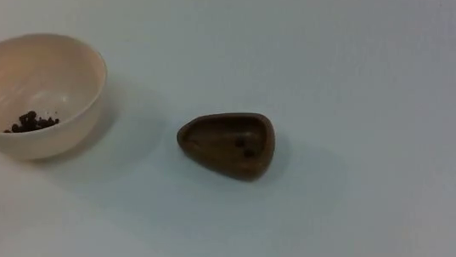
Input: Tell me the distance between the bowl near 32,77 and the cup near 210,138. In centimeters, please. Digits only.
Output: 20.2
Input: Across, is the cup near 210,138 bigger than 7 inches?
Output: Nope
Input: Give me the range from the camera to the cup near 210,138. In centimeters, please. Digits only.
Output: 51.6
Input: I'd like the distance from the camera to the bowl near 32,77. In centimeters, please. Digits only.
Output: 55.4
